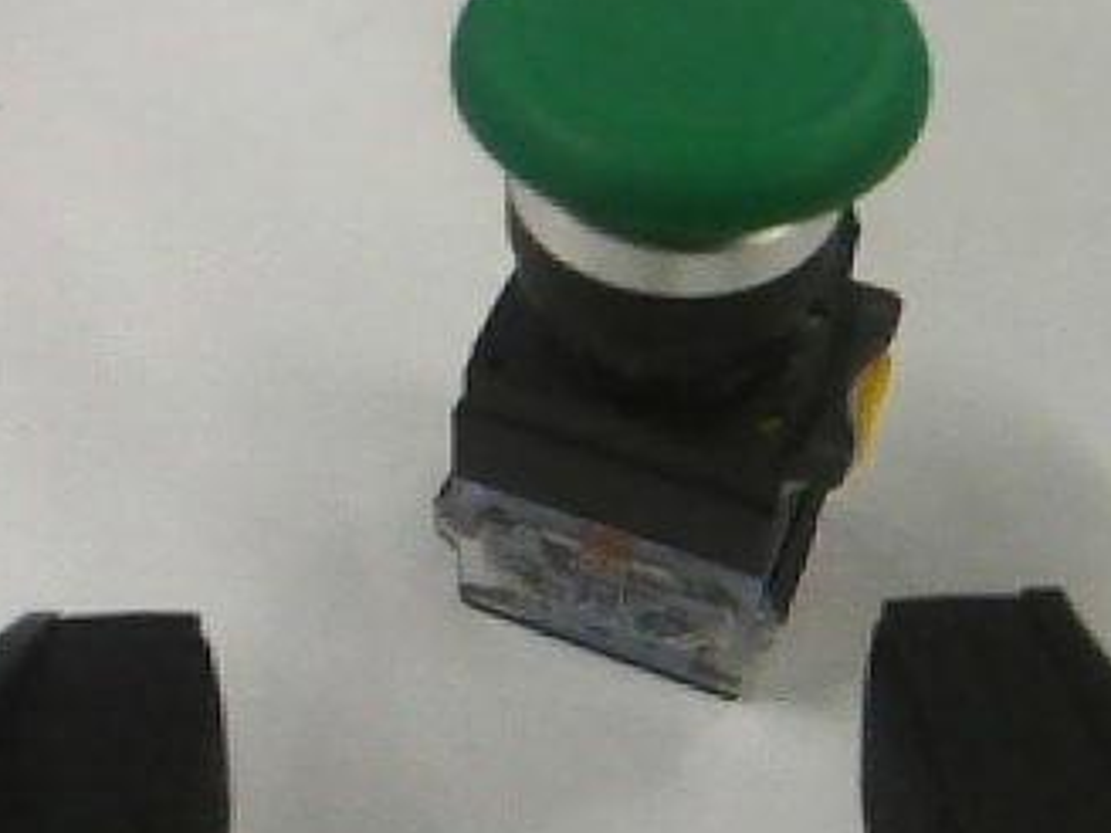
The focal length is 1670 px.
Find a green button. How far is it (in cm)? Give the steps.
Position in the image: (696, 72)
Endpoints: (467, 124), (908, 14)
Apparent size = sqrt((908 - 467)^2 + (124 - 14)^2) = 455 px
Physical size ≈ 3.5 cm
Distance from the camera = focal length * physical size / apparent size = 1670 * 3.5 / 455 = 12.8 cm
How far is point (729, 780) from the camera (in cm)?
16.4
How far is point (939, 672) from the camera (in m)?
0.099
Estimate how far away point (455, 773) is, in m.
0.164
